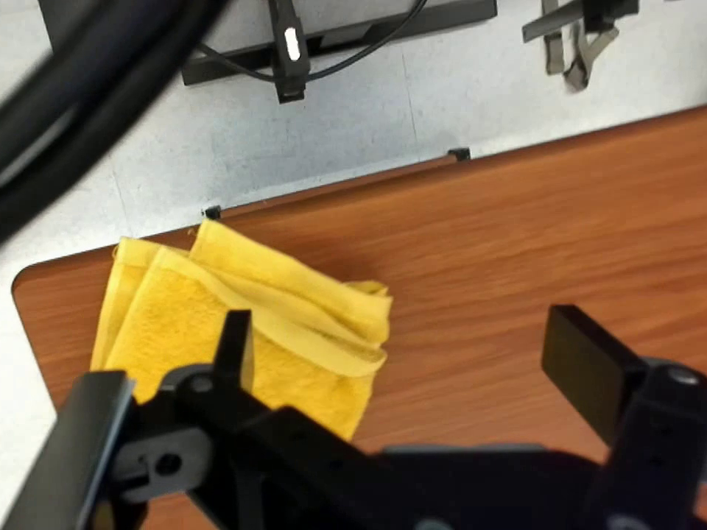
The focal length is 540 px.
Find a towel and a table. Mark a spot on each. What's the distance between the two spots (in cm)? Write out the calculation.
Towel: at (278, 316), depth ≈ 33.1 cm
Table: at (500, 243), depth ≈ 35.8 cm
Offset across the image ≈ 15.2 cm
Depth offset = 35.8 - 33.1 = 2.7 cm
Distance = √(offset across the image² + depth offset²) = √(15.2² + 2.7²) = 15.4 cm
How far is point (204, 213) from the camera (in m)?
1.036
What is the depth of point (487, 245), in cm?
35.8
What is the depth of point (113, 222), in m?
1.030
